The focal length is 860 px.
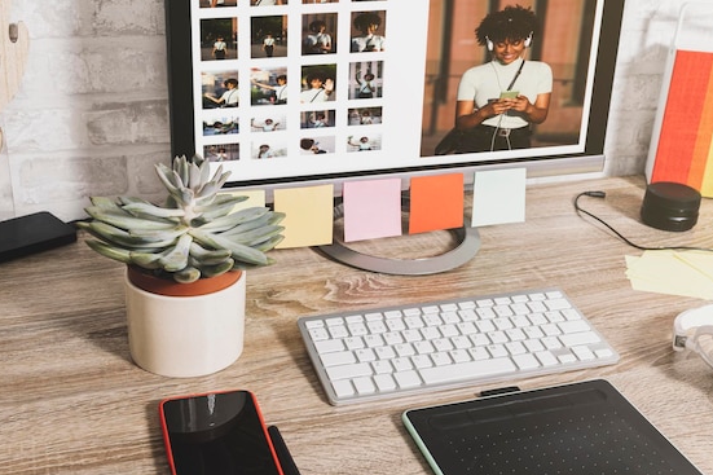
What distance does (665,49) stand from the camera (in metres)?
1.36

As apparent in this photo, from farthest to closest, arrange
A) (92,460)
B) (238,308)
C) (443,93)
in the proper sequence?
(443,93)
(238,308)
(92,460)

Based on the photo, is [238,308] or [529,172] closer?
[238,308]

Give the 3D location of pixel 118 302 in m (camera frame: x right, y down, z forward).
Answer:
(-0.26, 0.07, 0.95)

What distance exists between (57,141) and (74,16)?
16 cm

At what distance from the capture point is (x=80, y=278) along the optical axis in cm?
100

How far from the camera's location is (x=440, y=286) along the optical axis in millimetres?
1012

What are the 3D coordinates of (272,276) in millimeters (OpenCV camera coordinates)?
(-100, 46, 1022)

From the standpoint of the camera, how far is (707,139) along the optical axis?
1291mm

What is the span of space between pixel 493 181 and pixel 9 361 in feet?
1.98

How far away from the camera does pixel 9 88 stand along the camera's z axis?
101 cm

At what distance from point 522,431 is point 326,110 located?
41cm

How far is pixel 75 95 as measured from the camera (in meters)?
1.10

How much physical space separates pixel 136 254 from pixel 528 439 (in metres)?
0.38

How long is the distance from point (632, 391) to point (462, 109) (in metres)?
0.38

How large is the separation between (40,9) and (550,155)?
0.65m

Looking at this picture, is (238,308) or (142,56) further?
(142,56)

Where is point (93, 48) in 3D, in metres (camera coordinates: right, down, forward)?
(-0.33, -0.24, 1.08)

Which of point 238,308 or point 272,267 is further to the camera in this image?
point 272,267

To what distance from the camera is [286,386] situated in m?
0.82

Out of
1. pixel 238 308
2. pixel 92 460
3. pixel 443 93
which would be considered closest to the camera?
pixel 92 460

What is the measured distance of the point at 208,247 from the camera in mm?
814

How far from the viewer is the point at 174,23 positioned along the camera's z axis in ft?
2.86
